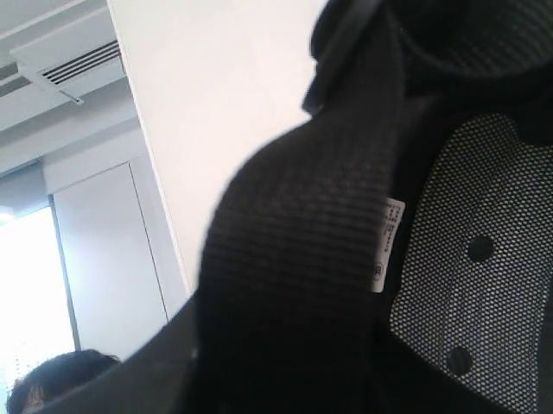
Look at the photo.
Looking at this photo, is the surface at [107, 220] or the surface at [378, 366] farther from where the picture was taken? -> the surface at [107, 220]
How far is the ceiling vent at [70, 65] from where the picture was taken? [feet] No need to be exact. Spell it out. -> nine feet
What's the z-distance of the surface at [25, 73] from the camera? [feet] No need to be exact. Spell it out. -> nine feet
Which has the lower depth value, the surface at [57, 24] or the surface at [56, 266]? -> the surface at [57, 24]
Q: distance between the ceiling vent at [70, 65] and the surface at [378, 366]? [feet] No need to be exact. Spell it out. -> ten feet
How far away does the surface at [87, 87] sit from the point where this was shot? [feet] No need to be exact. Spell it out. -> ten feet
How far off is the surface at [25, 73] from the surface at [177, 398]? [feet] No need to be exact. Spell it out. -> ten feet
